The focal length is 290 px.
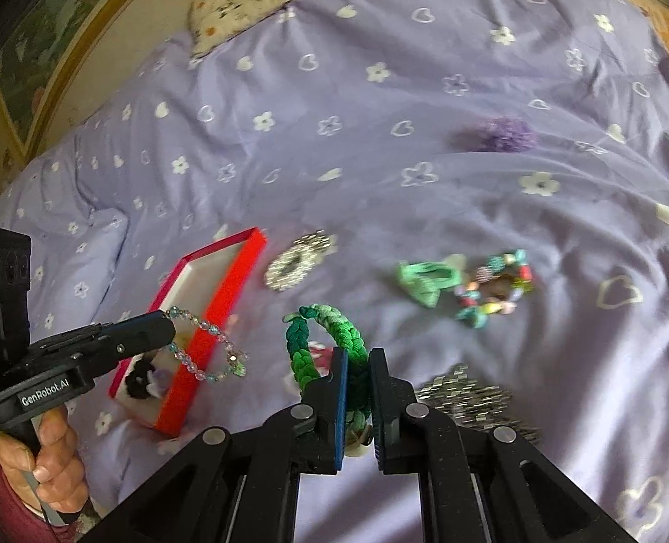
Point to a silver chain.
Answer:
[465,395]

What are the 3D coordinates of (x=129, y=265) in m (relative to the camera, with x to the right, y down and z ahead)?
(-0.564, -0.023, 0.644)

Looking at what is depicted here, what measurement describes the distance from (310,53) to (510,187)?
0.461 metres

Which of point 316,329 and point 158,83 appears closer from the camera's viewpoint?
point 316,329

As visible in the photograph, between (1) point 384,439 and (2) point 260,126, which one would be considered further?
(2) point 260,126

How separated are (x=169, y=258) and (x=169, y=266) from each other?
31 mm

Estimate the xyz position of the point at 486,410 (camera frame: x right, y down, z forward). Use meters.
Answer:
(0.084, 0.078, 0.132)

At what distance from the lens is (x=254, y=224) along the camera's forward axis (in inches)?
17.52

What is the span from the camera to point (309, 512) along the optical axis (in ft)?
0.413

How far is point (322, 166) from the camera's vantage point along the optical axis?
0.441m

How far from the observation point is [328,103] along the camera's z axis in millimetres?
481

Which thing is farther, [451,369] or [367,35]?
[367,35]

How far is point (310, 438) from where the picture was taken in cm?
7.1

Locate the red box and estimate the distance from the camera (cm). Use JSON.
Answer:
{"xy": [218, 316], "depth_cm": 30.3}

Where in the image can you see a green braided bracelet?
(321, 335)

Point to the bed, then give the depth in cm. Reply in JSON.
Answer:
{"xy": [442, 204], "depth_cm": 26.9}

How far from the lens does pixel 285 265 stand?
328 millimetres

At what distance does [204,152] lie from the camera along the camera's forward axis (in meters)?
0.561

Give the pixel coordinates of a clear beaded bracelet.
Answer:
[204, 344]

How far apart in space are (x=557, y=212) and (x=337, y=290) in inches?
8.35

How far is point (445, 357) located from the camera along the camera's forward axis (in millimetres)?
170

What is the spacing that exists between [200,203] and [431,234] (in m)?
0.515
